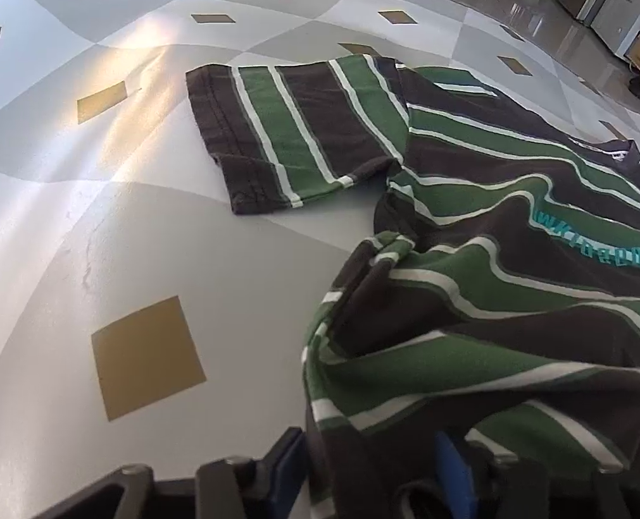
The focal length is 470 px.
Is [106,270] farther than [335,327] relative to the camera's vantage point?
Yes

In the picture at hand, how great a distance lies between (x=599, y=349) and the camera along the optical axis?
215 millimetres

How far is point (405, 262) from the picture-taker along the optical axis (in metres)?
0.217

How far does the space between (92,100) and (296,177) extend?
209 millimetres

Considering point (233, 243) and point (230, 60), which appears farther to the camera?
point (230, 60)

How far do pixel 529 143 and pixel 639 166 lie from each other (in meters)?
0.154

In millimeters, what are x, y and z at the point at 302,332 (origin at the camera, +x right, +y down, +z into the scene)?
(-8, 32, 204)

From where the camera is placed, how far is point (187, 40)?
1.330ft

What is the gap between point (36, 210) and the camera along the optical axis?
258 mm

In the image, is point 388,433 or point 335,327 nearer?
point 388,433

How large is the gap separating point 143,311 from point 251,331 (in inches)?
1.95

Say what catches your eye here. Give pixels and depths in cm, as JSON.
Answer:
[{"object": "checkered table", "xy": [46, 210], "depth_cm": 25.6}, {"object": "brown T-shirt", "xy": [552, 286], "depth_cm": 24.6}]

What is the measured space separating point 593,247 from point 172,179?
0.279 m

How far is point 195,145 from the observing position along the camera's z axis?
0.280 metres

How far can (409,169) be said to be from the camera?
0.289m

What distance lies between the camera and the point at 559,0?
2.682 meters

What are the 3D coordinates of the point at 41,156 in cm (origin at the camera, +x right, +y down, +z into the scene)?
(-20.2, -8.1, 29.5)

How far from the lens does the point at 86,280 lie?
0.692 feet
